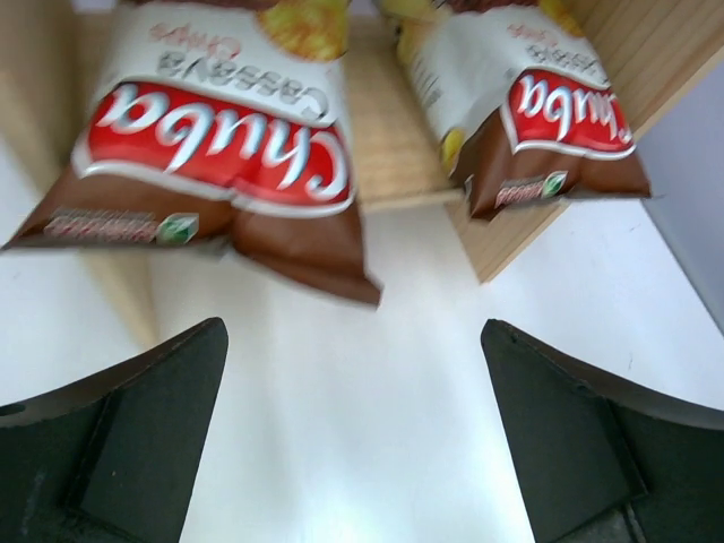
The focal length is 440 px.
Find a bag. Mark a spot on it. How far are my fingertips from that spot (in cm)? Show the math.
Where the fingertips would meet: at (358, 333), depth ≈ 14.9 cm
Bag: at (522, 106), depth ≈ 26.5 cm
Ahead = object depth - fingertip depth = 26.5 - 14.9 = 11.6 cm
Right of the fingertips ≈ 9.8 cm
Down from the fingertips ≈ -12.1 cm
Straight-line distance = sqrt(ahead^2 + right^2 + down^2) = sqrt(11.6^2 + 9.8^2 + (-12.1)^2) = 19.4 cm
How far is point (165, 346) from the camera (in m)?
0.116
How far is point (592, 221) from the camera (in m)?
0.652
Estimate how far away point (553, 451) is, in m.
0.099
